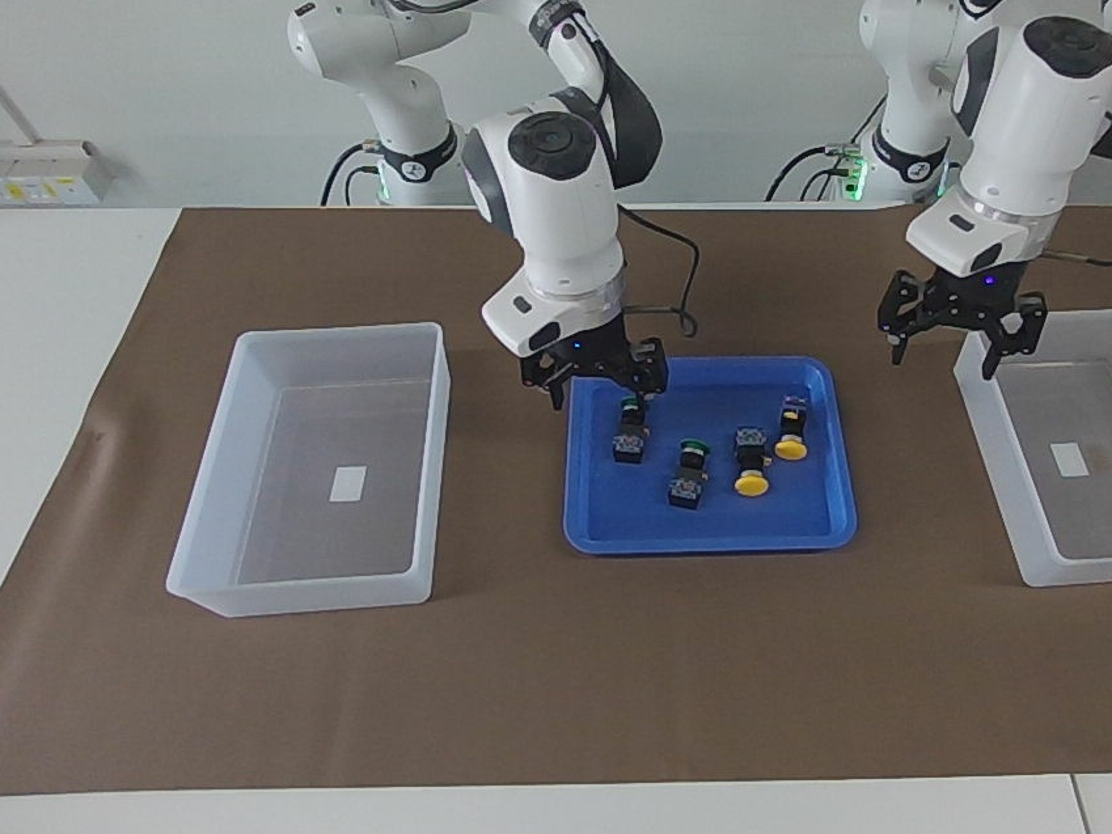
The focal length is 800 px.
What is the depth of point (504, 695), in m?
0.823
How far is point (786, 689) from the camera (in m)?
0.834
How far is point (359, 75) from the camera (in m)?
1.114
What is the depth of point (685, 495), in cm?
94.2
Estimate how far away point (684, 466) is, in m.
0.963
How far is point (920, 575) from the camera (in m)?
0.907
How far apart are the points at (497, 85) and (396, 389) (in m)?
0.985
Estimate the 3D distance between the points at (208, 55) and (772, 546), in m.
1.588
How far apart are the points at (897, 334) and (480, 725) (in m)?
0.572
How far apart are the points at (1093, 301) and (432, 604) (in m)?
0.970
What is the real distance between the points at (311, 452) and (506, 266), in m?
0.372
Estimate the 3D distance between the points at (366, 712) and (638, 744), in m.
0.276
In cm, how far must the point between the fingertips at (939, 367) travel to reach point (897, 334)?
7.1
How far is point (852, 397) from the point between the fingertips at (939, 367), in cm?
22.5
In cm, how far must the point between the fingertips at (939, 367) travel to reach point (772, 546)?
27.4
